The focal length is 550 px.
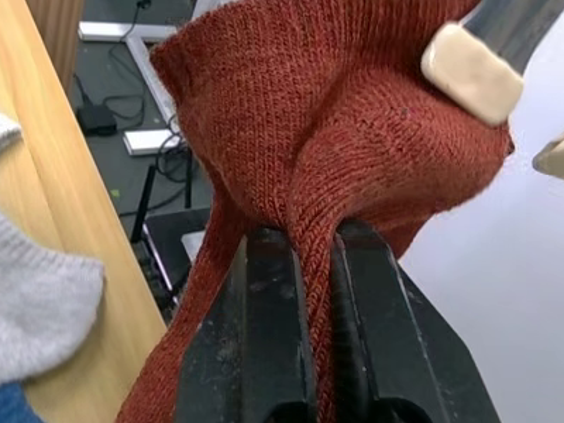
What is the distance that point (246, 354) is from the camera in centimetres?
6.5

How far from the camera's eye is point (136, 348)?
0.847 ft

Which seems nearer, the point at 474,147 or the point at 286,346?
the point at 286,346

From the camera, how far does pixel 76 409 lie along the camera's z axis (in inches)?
9.06

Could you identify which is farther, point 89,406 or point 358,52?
point 89,406

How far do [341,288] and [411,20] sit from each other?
2.38 inches

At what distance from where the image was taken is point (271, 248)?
7.8 cm

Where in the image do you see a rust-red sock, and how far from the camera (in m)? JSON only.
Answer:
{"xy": [326, 105], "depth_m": 0.099}

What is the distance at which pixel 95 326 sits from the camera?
25.5 centimetres

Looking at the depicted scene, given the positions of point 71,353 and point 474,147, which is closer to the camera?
point 474,147

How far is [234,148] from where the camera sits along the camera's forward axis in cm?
9.3

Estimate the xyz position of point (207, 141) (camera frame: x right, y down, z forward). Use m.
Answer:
(-0.014, -0.013, 0.099)

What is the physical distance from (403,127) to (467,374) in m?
0.05

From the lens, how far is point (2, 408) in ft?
0.70

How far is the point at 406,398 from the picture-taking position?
2.42 inches

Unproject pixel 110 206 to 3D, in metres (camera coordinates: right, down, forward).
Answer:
(-0.096, -0.003, 0.305)

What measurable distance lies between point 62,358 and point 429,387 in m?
0.21

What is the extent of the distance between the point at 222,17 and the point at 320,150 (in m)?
0.03
